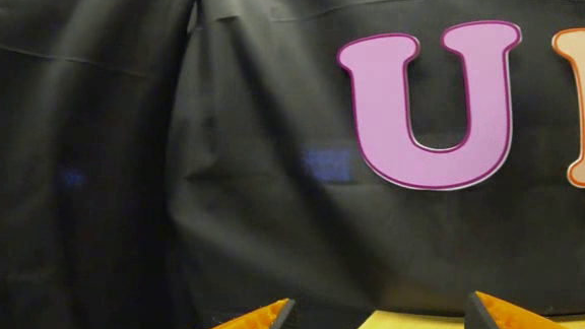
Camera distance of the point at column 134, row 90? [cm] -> About 58.9 centimetres
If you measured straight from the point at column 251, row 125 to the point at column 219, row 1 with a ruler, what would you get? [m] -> About 0.365 metres
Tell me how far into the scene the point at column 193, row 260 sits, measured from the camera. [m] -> About 0.684 metres
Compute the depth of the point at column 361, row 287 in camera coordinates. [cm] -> About 63.5 centimetres
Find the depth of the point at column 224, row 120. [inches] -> About 27.1 inches
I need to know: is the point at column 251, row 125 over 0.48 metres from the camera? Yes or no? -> Yes
